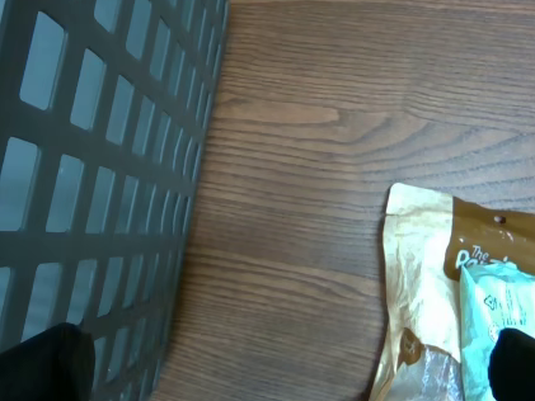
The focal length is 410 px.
Operator check: the tan snack bag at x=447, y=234 left or right of TCP?
Right.
Can you see if the teal packet is left of the fingertips?
No.
How far ahead of the fingertips, in the direction they point, is the teal packet? A rough figure will do.
13 centimeters.
How far off is the tan snack bag from whoever took this picture? A rough figure will do.
27 centimeters.
